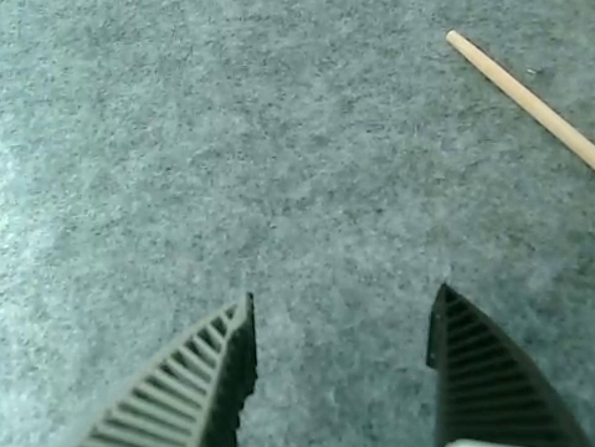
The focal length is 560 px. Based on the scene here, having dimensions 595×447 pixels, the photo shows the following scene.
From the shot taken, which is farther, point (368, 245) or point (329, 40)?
point (329, 40)

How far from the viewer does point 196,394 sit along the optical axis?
0.098m

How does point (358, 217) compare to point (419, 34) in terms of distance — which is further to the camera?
point (419, 34)

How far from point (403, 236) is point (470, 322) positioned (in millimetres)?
54

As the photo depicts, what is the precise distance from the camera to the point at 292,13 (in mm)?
208

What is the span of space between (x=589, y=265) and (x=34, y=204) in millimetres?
175

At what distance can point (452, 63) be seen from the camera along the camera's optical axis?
0.612ft

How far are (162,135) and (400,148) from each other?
0.082m

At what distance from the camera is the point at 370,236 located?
0.549 ft

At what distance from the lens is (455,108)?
180 millimetres

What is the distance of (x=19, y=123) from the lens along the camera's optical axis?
0.209 meters

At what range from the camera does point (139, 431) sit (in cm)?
9.0

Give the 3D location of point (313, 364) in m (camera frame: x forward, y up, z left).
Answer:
(0.155, -0.039, -0.004)

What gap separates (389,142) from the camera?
179mm

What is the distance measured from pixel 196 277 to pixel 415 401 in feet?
0.239

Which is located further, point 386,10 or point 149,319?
point 386,10

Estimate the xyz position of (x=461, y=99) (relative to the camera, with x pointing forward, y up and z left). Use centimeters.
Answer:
(18.1, 4.0, -5.3)

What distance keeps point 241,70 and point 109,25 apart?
6.1cm

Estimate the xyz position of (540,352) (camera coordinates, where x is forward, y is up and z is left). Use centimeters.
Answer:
(14.6, -3.4, -6.4)

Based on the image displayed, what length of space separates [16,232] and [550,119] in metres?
0.174

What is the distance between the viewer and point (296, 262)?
0.168 metres
